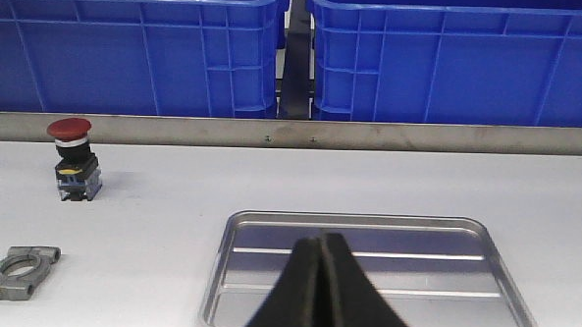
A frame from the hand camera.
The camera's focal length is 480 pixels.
Does the left half of the photo contain less or more of the tray at (437,269) than the right half?
A. more B. less
=> B. less
If I poke the tray at (437,269) on its right side, will it slide toward the centre of the photo?
A. no B. yes
=> B. yes
